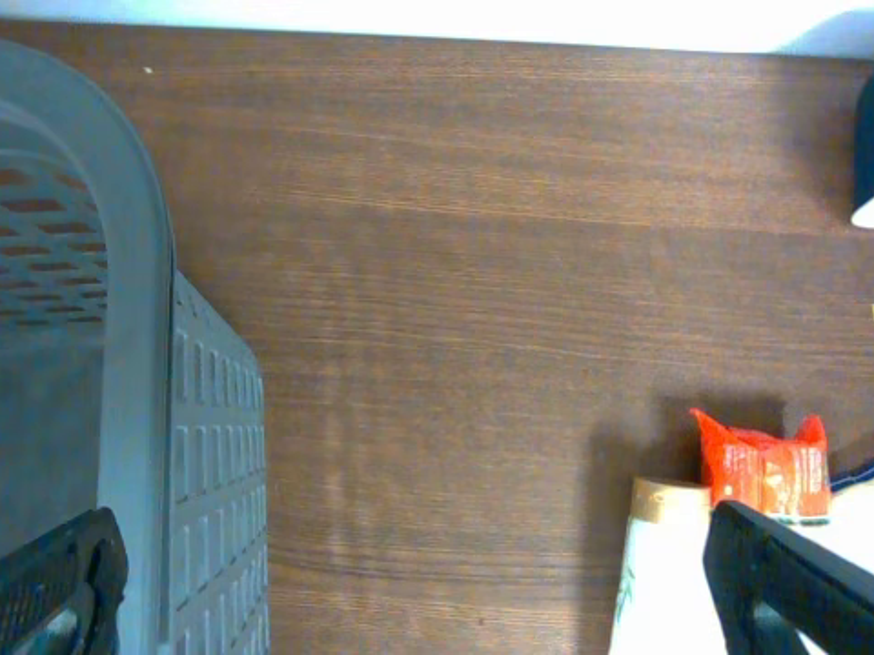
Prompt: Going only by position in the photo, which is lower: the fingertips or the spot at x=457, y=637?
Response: In the photo, the spot at x=457, y=637 appears lower than the fingertips.

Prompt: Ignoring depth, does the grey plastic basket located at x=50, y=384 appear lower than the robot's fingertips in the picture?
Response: No.

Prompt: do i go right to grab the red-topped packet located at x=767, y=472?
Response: yes

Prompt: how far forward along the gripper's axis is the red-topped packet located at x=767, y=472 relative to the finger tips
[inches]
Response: Roughly 9.0 inches ahead of the tips.

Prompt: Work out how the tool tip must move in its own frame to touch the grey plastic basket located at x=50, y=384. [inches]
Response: You'd move 10.7 inches to the left, 6.1 inches down and 11.7 inches forward.

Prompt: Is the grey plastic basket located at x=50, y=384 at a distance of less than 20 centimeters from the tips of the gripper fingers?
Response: no

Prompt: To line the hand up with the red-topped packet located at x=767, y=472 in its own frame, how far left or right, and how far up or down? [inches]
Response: The in-plane displacement from the gripper axis to the red-topped packet located at x=767, y=472 amounts to 8.8 inches to the right and 7.0 inches down.

